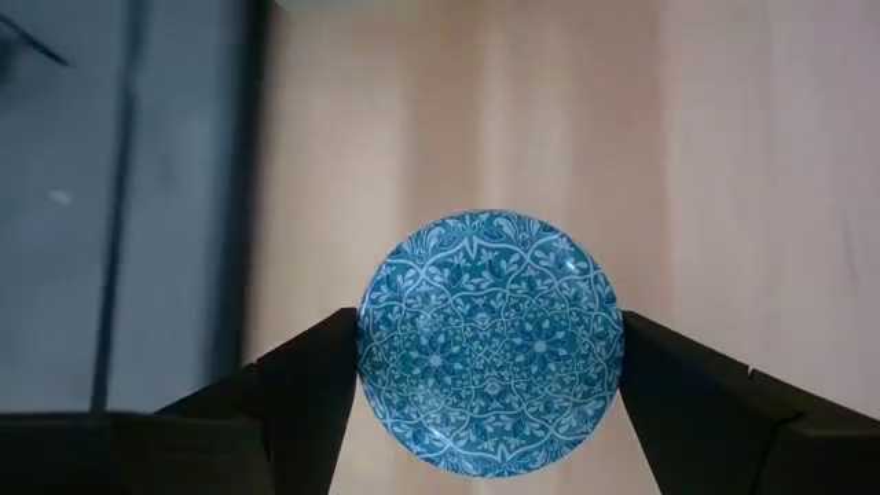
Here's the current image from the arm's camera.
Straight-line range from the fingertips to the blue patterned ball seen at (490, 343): 14mm.
